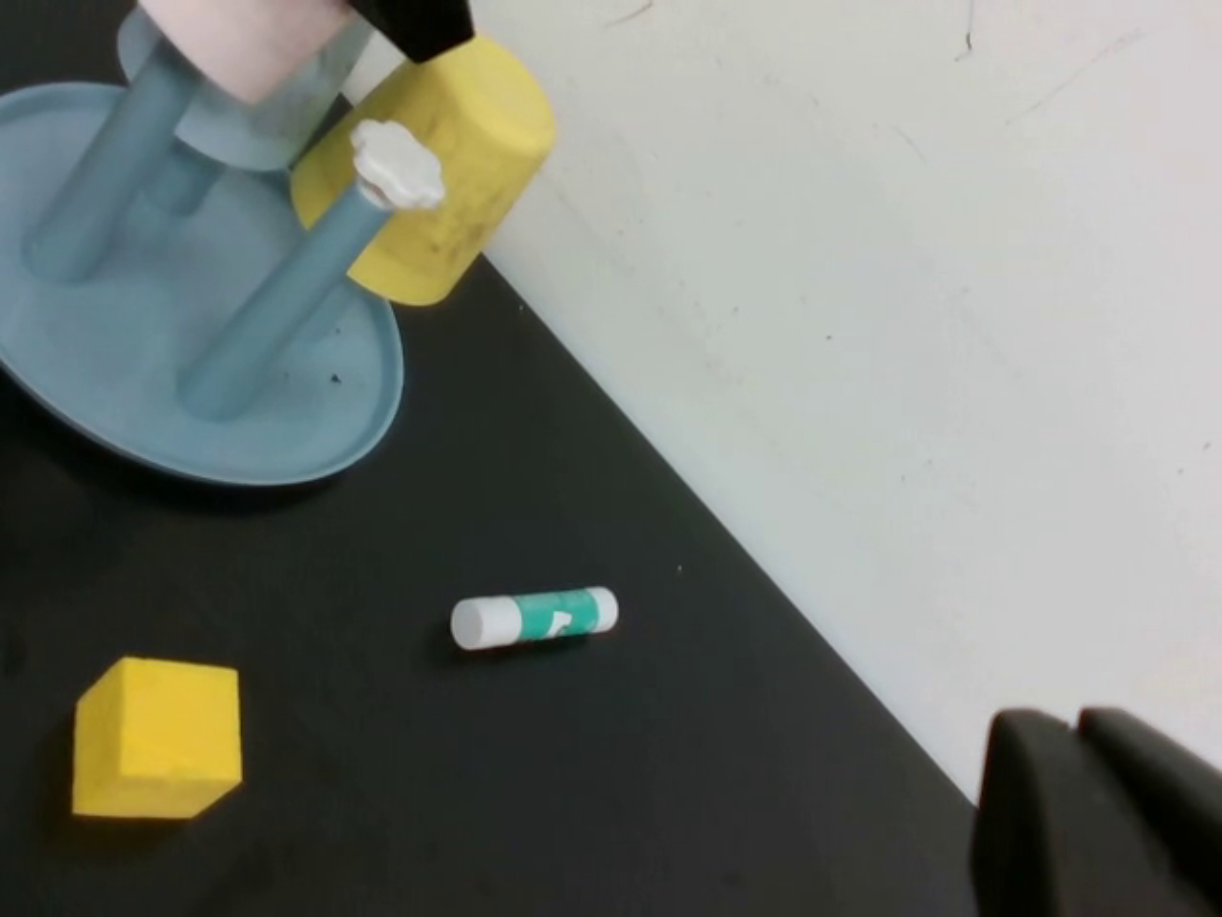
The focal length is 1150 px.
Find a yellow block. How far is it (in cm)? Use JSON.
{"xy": [159, 725], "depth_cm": 31.1}
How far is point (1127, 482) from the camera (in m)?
0.520
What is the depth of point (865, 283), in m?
0.525
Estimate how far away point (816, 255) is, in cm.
52.7
